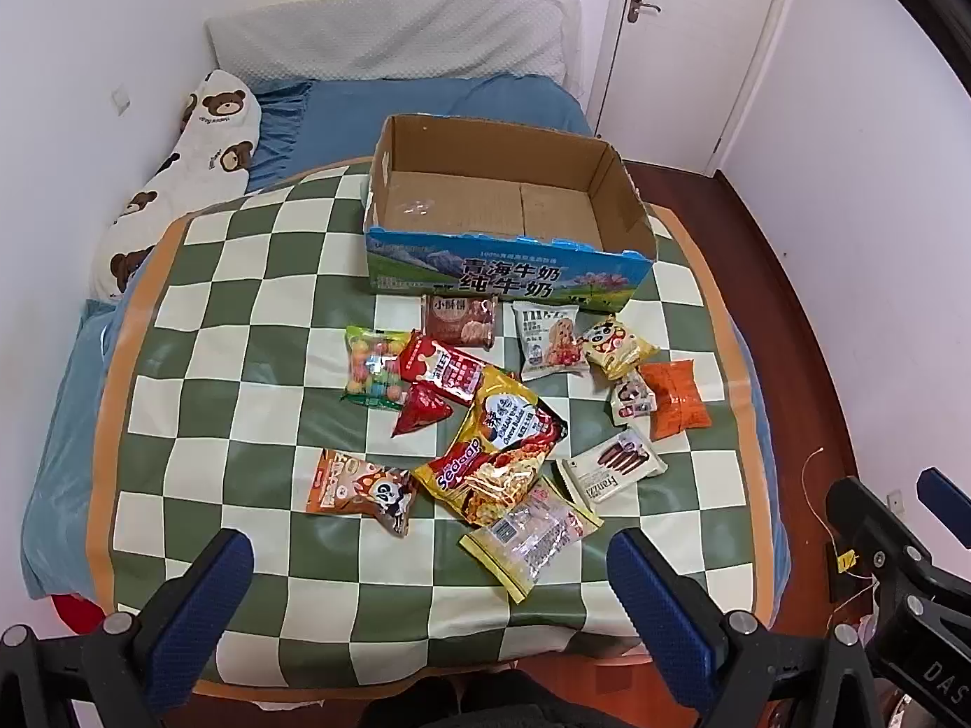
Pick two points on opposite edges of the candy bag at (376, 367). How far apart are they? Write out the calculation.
True size ≈ 9.0 cm
Endpoints: (374, 407), (378, 331)
Size in pixels = √((378 - 374)² + (407 - 331)²) = 76 px
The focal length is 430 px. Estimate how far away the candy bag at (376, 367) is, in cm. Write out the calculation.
Distance from the camera = focal length · true size / size in pixels = 430 · 9.0 / 76 = 50.9 cm
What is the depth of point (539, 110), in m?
1.283
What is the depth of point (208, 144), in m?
1.129
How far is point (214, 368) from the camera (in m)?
0.487
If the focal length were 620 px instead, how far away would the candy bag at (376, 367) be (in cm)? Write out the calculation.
Distance from the camera = focal length · true size / size in pixels = 620 · 9.0 / 76 = 73.4 cm
